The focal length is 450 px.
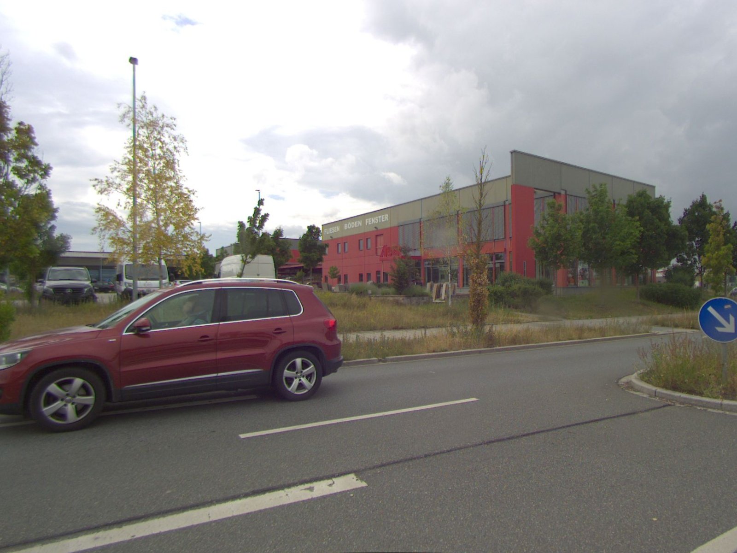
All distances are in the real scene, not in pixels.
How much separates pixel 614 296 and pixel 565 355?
27.3 meters

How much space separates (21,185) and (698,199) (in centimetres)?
4787

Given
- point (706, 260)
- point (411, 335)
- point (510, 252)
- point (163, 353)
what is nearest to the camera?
point (163, 353)

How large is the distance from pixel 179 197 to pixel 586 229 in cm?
2435

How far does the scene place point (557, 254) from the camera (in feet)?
85.8

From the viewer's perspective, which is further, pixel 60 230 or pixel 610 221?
pixel 610 221

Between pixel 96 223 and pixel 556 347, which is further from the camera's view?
pixel 96 223

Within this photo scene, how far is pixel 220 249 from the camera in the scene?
59.8m

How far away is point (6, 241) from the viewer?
27.8ft

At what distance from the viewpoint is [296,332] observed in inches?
248

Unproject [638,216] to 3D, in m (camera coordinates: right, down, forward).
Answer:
(19.07, -4.06, 31.03)

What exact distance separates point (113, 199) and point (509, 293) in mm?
22041

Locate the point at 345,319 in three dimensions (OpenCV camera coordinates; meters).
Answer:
(-0.34, 0.61, 6.75)

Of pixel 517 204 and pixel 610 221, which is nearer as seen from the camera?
pixel 610 221

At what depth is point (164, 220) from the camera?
47.2 feet

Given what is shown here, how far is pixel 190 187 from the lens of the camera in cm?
1519

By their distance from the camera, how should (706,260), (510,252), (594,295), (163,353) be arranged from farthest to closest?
(510,252), (594,295), (706,260), (163,353)

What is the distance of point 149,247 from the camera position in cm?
1443

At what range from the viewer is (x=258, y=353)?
19.7 feet

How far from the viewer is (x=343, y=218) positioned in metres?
71.4

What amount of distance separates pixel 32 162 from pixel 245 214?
12469 millimetres

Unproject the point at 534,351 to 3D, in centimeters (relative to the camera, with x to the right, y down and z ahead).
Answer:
(406, 176, 1087)

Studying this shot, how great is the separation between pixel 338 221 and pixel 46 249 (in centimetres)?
5523
